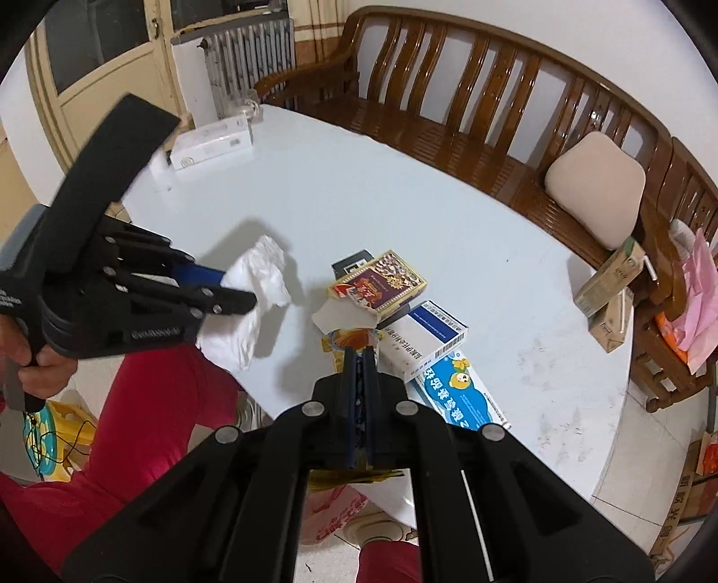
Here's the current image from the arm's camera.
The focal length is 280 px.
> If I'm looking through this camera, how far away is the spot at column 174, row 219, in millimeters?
390 mm
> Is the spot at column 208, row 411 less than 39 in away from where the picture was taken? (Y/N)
Y
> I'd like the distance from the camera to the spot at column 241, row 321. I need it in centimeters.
18.7 cm
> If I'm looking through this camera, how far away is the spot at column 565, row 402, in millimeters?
247 mm
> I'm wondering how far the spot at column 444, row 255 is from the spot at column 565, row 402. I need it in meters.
0.256 m
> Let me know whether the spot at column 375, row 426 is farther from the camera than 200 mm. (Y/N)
N
